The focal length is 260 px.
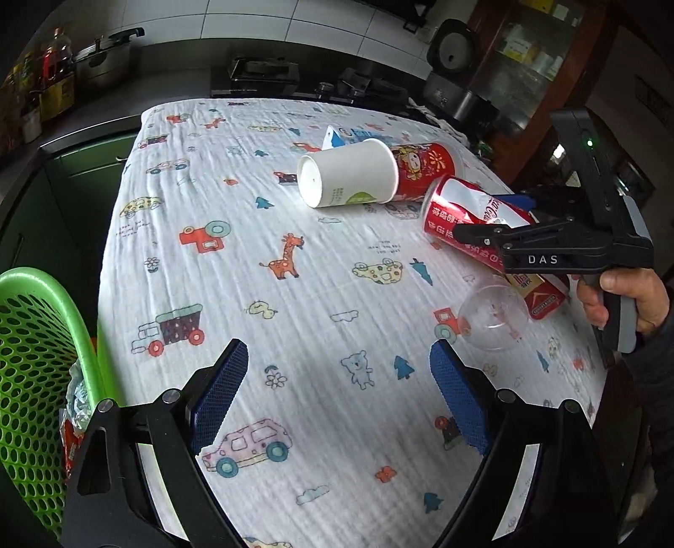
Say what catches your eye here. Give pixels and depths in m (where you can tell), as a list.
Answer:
- red-orange box [541, 297]: 0.230 m
- basket [29, 358]
- table [295, 210]: 0.242 m
- red wrapper [71, 443]

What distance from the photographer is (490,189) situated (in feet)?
1.561

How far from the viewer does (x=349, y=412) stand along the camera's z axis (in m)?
0.147

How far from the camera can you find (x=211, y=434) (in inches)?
2.64

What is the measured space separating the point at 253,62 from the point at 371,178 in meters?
0.666

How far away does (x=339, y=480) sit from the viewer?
11.7 cm

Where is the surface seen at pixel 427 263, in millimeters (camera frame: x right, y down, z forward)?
(89, -9, 255)

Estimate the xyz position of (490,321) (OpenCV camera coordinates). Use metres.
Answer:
(0.157, 0.051, 0.234)

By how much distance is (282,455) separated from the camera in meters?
0.119

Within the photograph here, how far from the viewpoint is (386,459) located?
0.434 ft

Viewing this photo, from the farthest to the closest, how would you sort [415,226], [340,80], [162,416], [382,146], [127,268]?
[340,80], [415,226], [382,146], [127,268], [162,416]

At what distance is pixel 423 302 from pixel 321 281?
9.3 cm

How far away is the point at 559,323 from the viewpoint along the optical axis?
28.0 centimetres

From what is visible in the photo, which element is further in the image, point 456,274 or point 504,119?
point 504,119

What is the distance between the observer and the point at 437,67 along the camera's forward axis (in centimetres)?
79.7

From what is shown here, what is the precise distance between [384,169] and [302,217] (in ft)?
0.304

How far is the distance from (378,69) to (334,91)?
0.513 metres

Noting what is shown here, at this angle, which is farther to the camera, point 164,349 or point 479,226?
point 479,226
